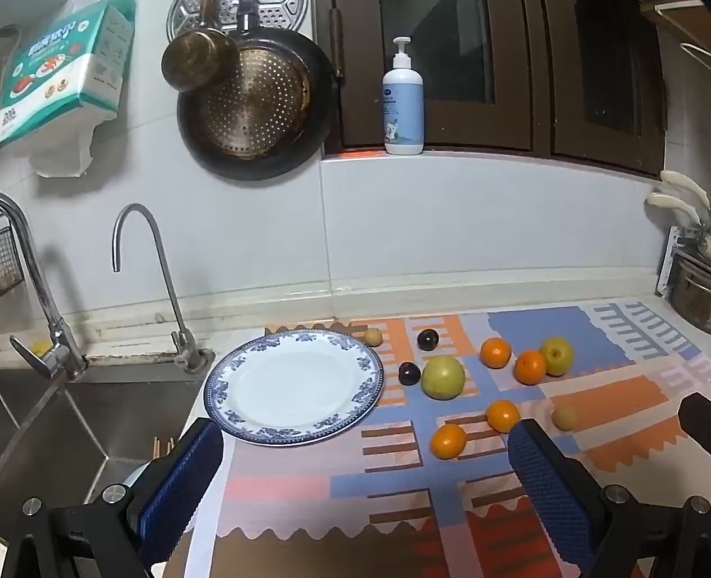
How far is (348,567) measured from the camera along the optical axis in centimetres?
19.4

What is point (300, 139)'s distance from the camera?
417 mm

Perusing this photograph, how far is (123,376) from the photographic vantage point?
1.497 feet

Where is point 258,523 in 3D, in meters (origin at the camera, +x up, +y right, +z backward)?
(-0.191, -0.083, -0.230)

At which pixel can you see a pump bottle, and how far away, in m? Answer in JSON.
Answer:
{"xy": [403, 104], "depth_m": 0.439}

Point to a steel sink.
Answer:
(4, 447)

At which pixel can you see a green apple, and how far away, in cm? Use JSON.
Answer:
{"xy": [443, 378], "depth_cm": 34.9}

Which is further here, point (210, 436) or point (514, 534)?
point (514, 534)

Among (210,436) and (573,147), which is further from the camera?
(573,147)

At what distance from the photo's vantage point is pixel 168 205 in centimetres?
46.8

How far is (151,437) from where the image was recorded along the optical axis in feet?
1.581

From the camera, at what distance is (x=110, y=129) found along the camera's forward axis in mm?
404

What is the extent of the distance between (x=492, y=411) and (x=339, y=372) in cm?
19.1

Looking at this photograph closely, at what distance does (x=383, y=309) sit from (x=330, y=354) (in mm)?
135

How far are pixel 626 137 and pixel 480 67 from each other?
13.94 inches

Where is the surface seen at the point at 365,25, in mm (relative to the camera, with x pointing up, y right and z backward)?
(423, 12, -434)

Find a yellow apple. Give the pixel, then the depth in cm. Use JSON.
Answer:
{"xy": [557, 355], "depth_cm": 36.0}

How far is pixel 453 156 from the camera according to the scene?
1.548 feet

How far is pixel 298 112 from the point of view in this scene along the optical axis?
394 millimetres

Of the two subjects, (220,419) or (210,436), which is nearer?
(210,436)

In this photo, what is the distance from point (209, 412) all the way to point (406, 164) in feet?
1.351
